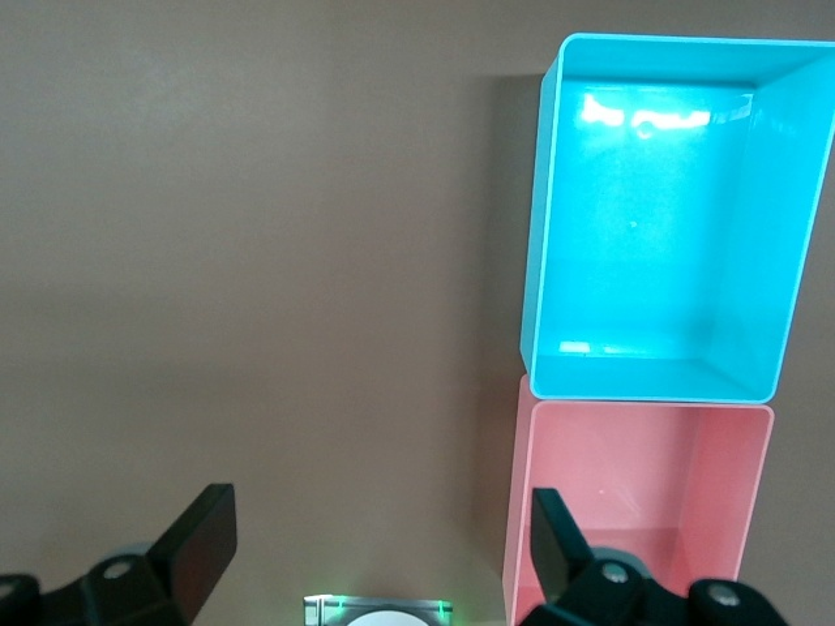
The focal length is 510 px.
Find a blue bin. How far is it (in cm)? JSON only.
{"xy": [683, 146], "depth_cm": 52.0}
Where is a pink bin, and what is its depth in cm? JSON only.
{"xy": [656, 479], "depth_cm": 61.6}
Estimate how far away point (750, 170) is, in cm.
51.2
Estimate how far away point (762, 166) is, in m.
0.495
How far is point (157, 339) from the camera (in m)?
0.571
